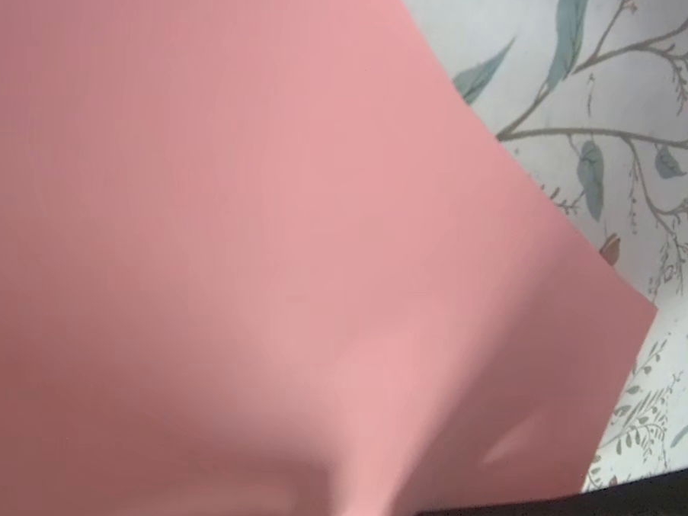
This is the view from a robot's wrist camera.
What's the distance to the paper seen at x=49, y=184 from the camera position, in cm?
Around 6.0 cm.

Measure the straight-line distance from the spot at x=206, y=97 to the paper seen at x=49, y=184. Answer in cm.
Around 2.2 cm.

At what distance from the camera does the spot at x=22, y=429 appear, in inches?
Around 2.5 in.

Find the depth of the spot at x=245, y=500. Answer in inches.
Around 3.5 in.

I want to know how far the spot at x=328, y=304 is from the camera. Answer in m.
Around 0.090 m.

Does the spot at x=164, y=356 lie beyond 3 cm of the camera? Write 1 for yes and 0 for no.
1

